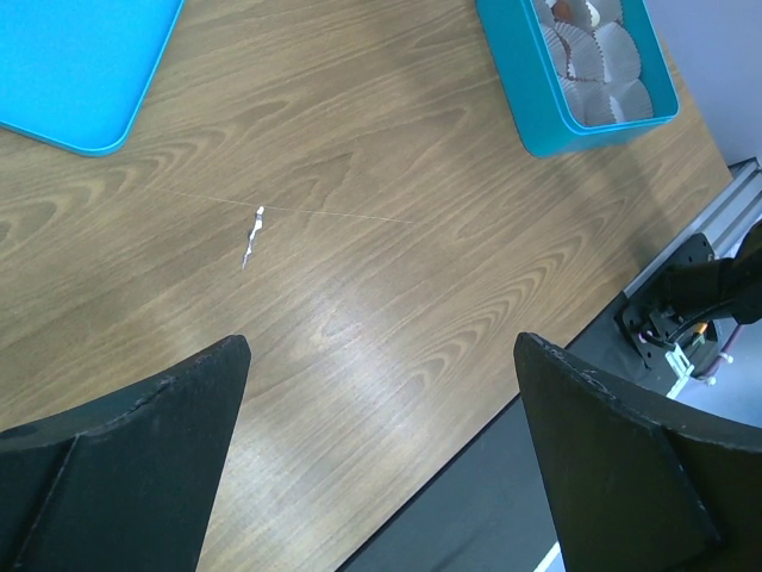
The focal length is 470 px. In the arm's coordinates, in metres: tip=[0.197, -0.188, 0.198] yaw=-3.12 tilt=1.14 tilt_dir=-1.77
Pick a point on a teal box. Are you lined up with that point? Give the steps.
Teal box: pixel (549, 130)
Spot straight below the gripper: (263, 370)
Offset right in the image ≈ 0.249 m
Offset up in the image ≈ 0.225 m
Image right, in the arm's axes = (cos(yaw), sin(yaw)) = (cos(-3.12), sin(-3.12)) = (-1.000, -0.022)
Image up, in the arm's axes = (-sin(yaw), cos(yaw)) = (0.022, -1.000)
Move = offset right · image right + offset up · image up = 0.249 · (-1.000, -0.022) + 0.225 · (0.022, -1.000) = (-0.244, -0.230) m
Target = tip + move = (0.197, -0.188) + (-0.244, -0.230) = (-0.047, -0.418) m
Length of the move = √((-0.244)² + (-0.230)²) = 0.335 m
Lined up (within 0.02 m)? 0.335 ≥ 0.02, so no
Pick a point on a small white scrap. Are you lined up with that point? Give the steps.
Small white scrap: pixel (260, 211)
Spot straight below the gripper: (263, 370)
Offset right in the image ≈ -0.009 m
Offset up in the image ≈ 0.114 m
Image right, in the arm's axes = (cos(yaw), sin(yaw)) = (cos(-3.12), sin(-3.12)) = (-1.000, -0.022)
Image up, in the arm's axes = (-sin(yaw), cos(yaw)) = (0.022, -1.000)
Move = offset right · image right + offset up · image up = -0.009 · (-1.000, -0.022) + 0.114 · (0.022, -1.000) = (0.012, -0.114) m
Target = tip + move = (0.197, -0.188) + (0.012, -0.114) = (0.209, -0.302) m
Length of the move = √(0.012² + (-0.114)²) = 0.115 m
Lined up (within 0.02 m)? 0.115 ≥ 0.02, so no
